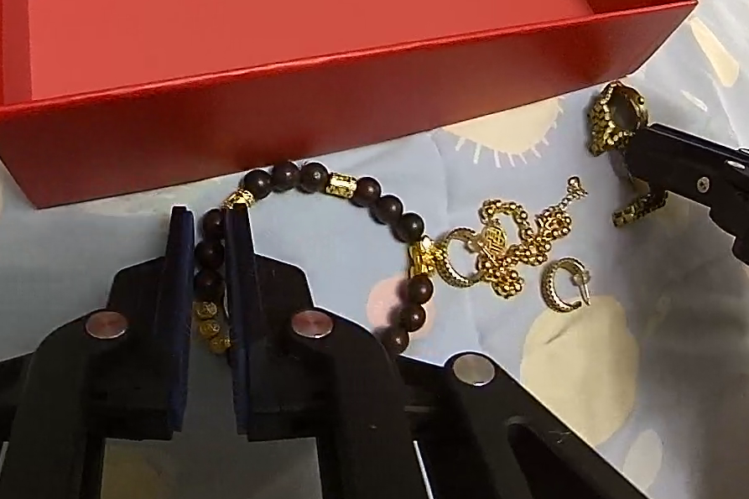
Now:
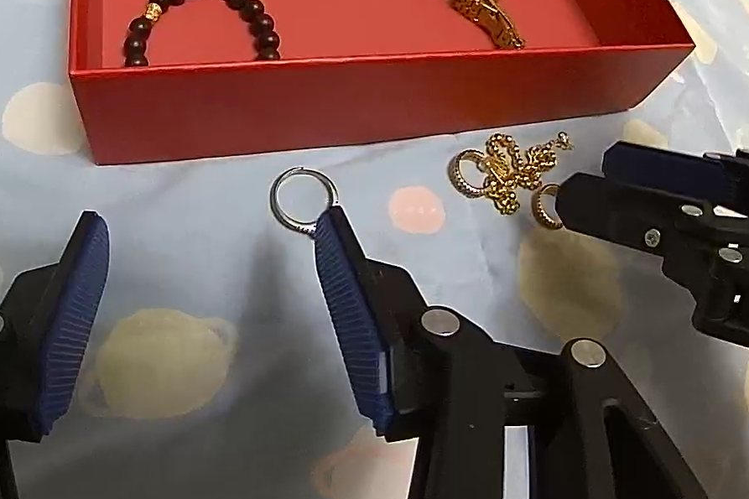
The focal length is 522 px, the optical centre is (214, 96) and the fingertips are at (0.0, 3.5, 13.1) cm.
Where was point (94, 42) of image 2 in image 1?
[14, 68]
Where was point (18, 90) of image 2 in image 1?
out of view
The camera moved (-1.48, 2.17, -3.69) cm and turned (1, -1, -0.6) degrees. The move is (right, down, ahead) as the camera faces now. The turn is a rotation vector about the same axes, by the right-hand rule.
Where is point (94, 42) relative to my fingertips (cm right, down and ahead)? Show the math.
Same point in image 1: (14, 68)
Lens distortion: too large to triangulate
Estimated depth ≈ 16.3 cm
Right of the camera = (x − centre x) × depth ÷ focal length = (94 − 214) × 16.3 ÷ 522 = -3.7 cm
Down from the camera = (y − centre y) × depth ÷ focal length = (42 − 96) × 16.3 ÷ 522 = -1.7 cm
From the fingertips = (right, down, depth) − fingertips = (-3.7, -1.7, 16.3) − (0.0, 3.5, 13.1) = (-3.7, -5.2, 3.2) cm
Would the fingertips close on that exact spot? no
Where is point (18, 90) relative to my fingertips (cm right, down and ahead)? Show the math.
Same point in image 1: out of view, so can't triangulate
Estimated depth ≈ 17.1 cm
Right of the camera ≈ -6.8 cm
Down from the camera ≈ -0.2 cm
From the fingertips = (right, down, depth) − fingertips = (-6.8, -0.2, 17.1) − (0.0, 3.5, 13.1) = (-6.8, -3.7, 4.0) cm
Would the fingertips close on that exact spot? no
